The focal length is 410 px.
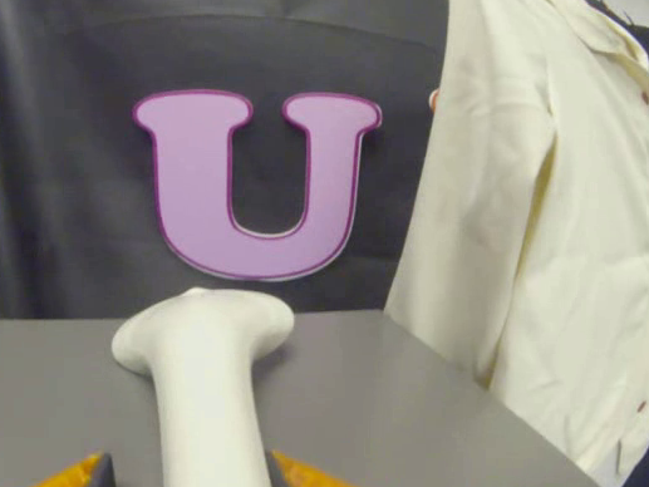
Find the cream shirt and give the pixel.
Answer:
(561, 212)

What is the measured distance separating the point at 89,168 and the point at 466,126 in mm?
468

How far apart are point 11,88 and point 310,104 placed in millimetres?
404

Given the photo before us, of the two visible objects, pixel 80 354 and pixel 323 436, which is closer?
pixel 323 436

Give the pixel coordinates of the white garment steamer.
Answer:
(210, 438)

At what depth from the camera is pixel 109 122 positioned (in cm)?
48.2

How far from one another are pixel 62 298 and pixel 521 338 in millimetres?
557

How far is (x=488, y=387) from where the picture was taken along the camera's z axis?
0.781 feet

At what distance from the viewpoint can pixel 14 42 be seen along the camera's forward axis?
0.385 m

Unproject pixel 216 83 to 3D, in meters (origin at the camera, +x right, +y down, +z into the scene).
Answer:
(-0.128, -0.255, 0.513)

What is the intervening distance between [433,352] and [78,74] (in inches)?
21.98

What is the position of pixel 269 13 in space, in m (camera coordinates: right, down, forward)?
(-0.045, -0.388, 0.512)

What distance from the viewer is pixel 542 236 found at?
235mm

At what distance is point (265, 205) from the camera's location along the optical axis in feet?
1.865

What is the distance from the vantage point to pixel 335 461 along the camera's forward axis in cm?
14.9

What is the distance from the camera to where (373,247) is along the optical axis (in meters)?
0.612

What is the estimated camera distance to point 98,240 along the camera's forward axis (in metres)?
0.512

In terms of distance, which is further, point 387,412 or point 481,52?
point 481,52

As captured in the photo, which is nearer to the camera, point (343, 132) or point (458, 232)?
point (458, 232)
